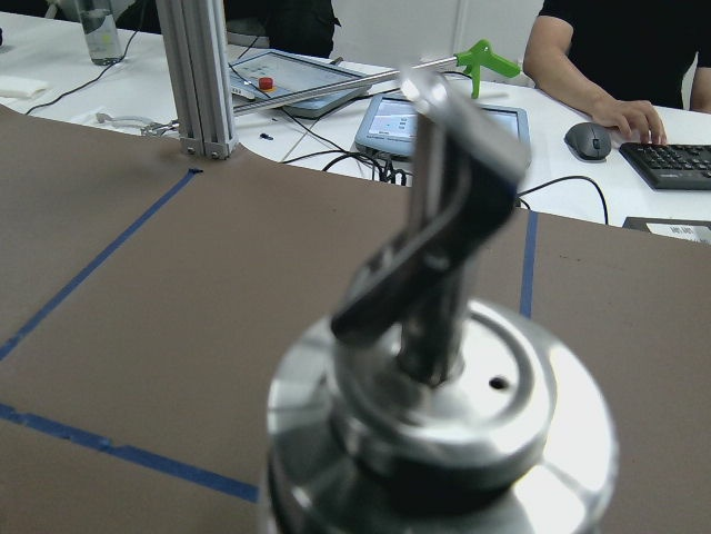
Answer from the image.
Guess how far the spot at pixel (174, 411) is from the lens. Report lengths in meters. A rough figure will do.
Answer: 0.37 m
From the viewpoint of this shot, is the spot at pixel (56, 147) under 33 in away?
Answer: Yes
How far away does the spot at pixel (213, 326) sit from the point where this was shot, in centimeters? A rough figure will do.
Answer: 43 cm
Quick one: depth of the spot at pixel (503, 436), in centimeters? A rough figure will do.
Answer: 16 cm
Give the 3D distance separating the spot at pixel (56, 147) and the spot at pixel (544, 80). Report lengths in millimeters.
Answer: 973 mm
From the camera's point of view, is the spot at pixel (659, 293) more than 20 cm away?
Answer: Yes
